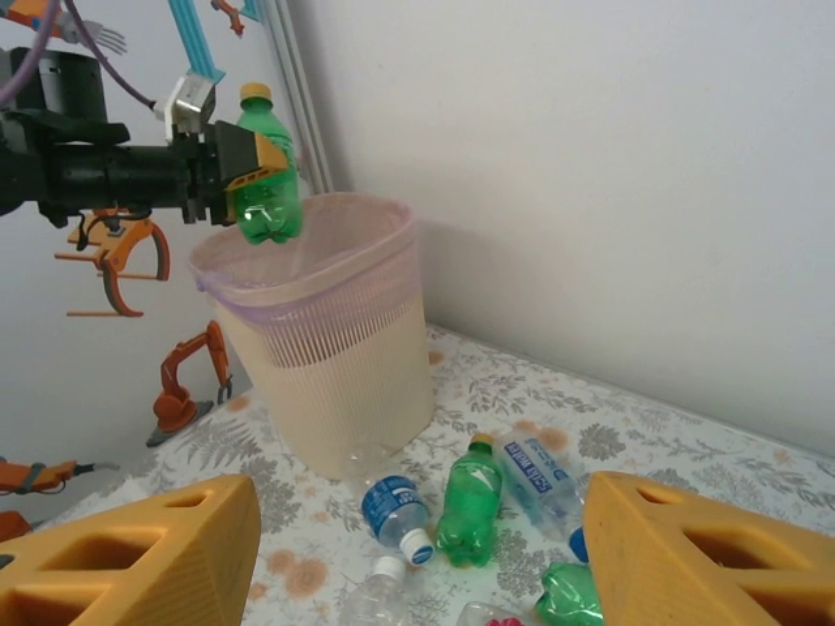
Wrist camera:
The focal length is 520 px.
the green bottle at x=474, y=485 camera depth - 56 centimetres
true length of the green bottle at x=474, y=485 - 16 centimetres
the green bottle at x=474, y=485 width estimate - 6 centimetres
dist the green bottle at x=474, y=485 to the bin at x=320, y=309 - 25 centimetres
